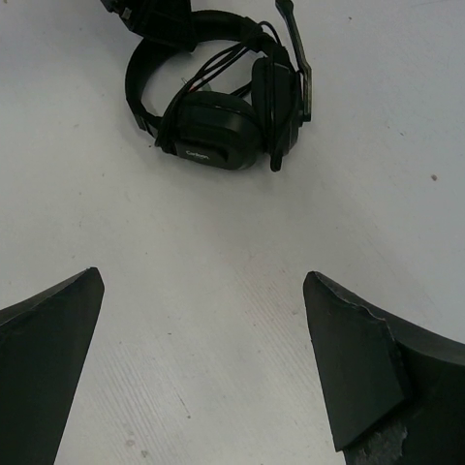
How far the fingers are from the padded headband at (212, 24) in millimetres? A rough figure will do. Answer in JSON. -> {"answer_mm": 351}
